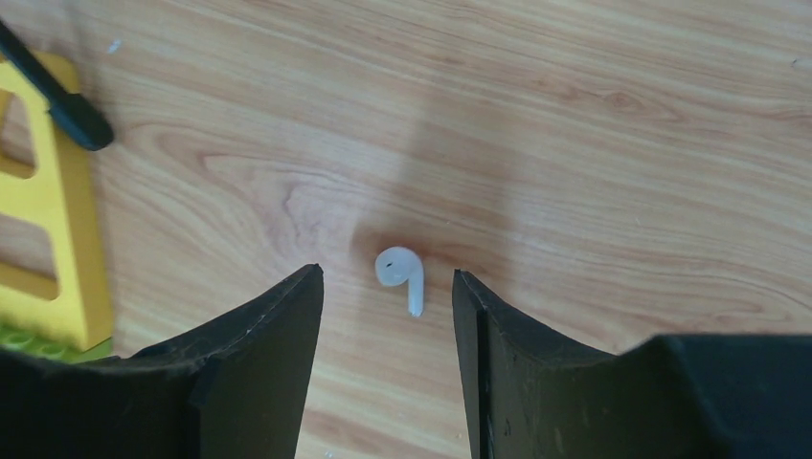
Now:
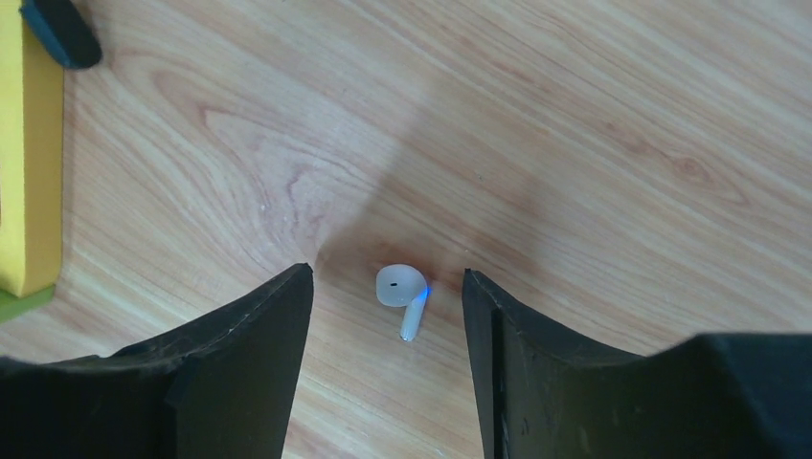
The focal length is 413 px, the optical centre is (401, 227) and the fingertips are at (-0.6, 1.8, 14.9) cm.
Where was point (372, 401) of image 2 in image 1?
[402, 382]
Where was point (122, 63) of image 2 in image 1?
[130, 136]
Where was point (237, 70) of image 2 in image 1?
[222, 117]
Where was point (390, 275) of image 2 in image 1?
[385, 258]
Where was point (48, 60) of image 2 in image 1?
[74, 147]
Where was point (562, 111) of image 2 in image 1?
[496, 81]
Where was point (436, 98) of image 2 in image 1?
[387, 97]
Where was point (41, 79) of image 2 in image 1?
[72, 165]
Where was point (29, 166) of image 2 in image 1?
[74, 238]
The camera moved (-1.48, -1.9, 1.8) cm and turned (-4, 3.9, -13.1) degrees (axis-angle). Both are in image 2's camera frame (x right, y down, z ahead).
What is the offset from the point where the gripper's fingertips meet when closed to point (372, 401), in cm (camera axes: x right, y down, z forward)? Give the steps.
In image 1: (402, 382)
Lens distortion: small
Without the rotation = (402, 382) rotated by (4, -3.9, 13.1) degrees = (343, 344)
Parallax in y = 344 - 401 = -57 px
Pixels from centre = 344 - 227 = 117 px
Depth = (focal length · move down - pixels from centre · move ahead) / parallax = (413 · (-1.9) - 117 · 1.8) / (-57) = (-784.7 - 210.6) / (-57) = -995.3 / (-57) = 17.5 cm
Right of the camera = (x - centre x) · depth / focal length = (372 - 401) · 17.5 / 413 = -1.2 cm
Down from the camera = (y - centre y) · depth / focal length = (401 - 227) · 17.5 / 413 = 7.4 cm
From the fingertips = (right, down, depth) - fingertips = (-1.2, 7.4, 17.5) - (-0.6, 1.8, 14.9) = (-0.6, 5.6, 2.6) cm
Would the fingertips close on that exact spot? no
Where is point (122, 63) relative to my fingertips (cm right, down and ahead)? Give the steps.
In image 1: (130, 136)
Lens distortion: small
Without the rotation = (130, 136) rotated by (4, -3.9, 13.1) degrees = (115, 33)
Parallax in y = 33 - 63 = -30 px
Pixels from centre = 33 - 227 = -194 px
Depth = (focal length · move down - pixels from centre · move ahead) / parallax = (413 · (-1.9) - (-194) · 1.8) / (-30) = (-784.7 - (-349.2)) / (-30) = -435.5 / (-30) = 14.5 cm
Right of the camera ≈ -10.0 cm
Down from the camera ≈ -5.8 cm
From the fingertips = (right, down, depth) - fingertips = (-10.0, -5.8, 14.5) - (-0.6, 1.8, 14.9) = (-9.4, -7.6, -0.4) cm
Would the fingertips close on that exact spot? no
